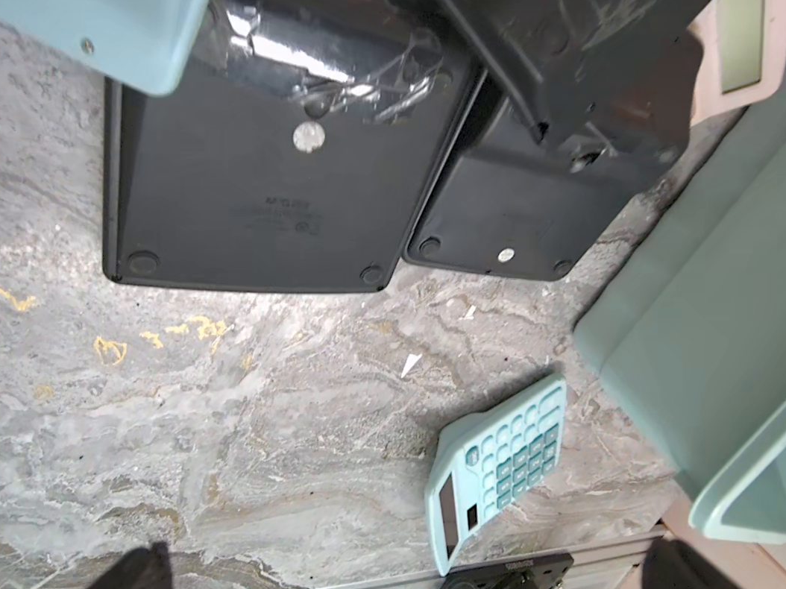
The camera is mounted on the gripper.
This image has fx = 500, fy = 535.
<question>Find: distance between gripper tips and the calculator.</question>
<answer>12.0 inches</answer>
